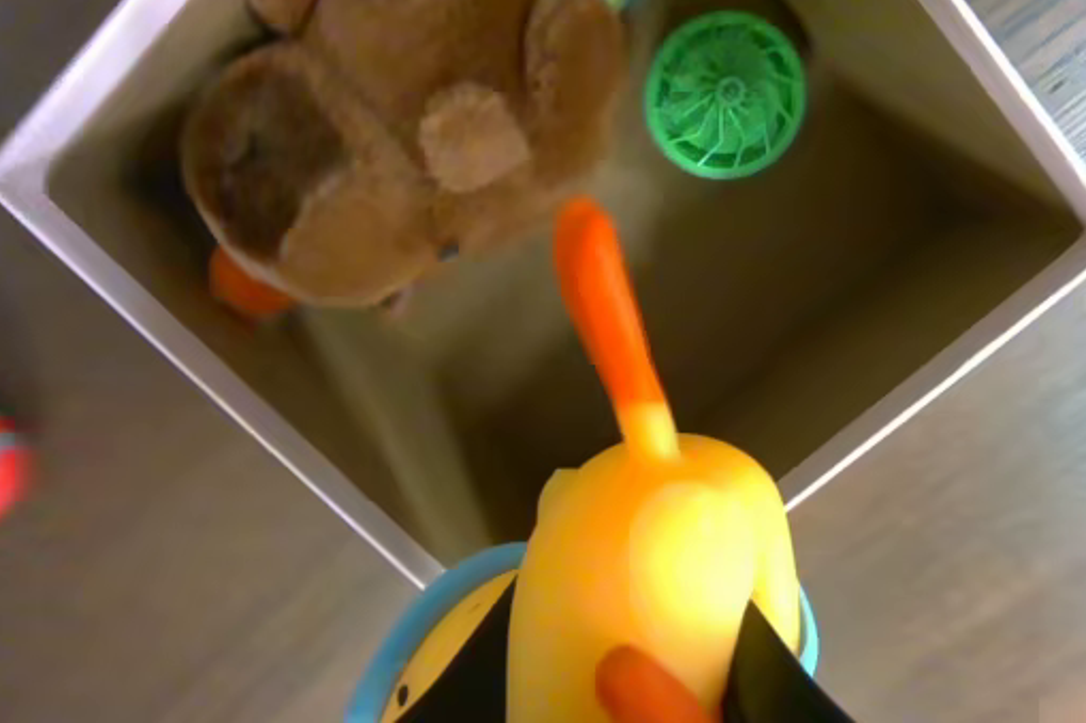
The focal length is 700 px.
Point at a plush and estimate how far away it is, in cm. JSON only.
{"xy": [400, 133], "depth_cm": 16.4}
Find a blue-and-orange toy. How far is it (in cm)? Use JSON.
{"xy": [651, 570], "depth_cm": 6.8}
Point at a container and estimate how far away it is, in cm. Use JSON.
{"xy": [845, 271], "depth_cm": 25.7}
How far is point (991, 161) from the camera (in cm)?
18.1
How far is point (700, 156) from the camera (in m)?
0.228
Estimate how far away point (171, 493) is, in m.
0.293
